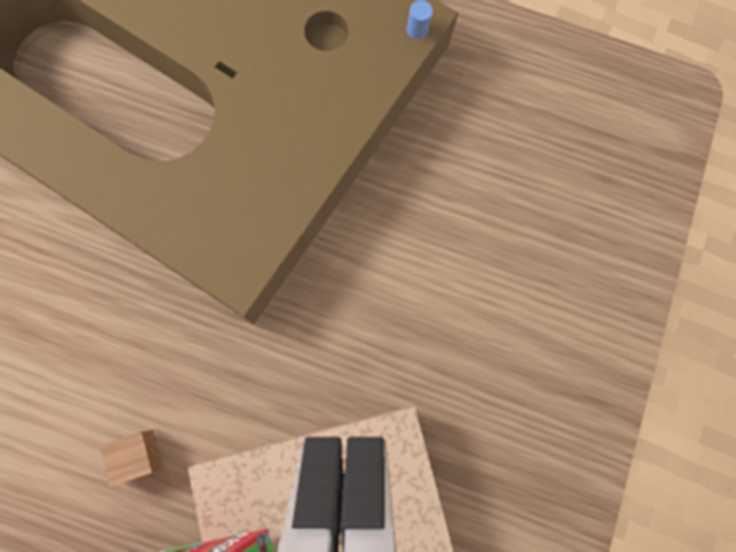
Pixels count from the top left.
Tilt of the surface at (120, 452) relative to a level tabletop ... 0 deg
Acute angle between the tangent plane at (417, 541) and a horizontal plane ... 0 deg
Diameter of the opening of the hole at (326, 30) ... 21 mm
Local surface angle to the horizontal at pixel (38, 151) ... 0 deg
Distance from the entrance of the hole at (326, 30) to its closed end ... 10 mm
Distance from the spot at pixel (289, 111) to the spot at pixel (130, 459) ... 167 mm
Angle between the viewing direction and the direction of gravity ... 12 deg
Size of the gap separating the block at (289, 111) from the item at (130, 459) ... 64 mm
